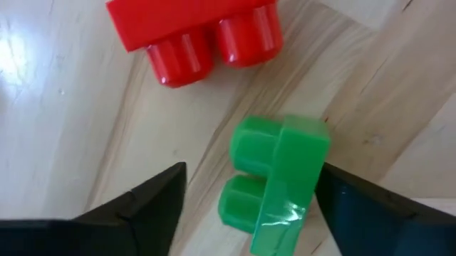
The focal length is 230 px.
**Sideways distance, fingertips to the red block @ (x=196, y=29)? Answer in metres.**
Left 0.02 m

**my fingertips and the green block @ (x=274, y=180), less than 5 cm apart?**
Yes

